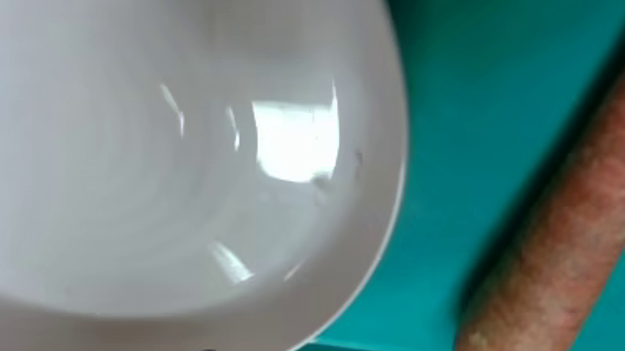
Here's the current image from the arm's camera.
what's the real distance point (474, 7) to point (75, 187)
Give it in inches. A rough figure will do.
5 in

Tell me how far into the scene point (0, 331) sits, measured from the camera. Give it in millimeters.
177 mm

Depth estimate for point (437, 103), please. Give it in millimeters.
132 mm

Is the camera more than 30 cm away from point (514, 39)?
No

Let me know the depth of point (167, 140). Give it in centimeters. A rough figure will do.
14 cm

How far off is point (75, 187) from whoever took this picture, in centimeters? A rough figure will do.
15 cm

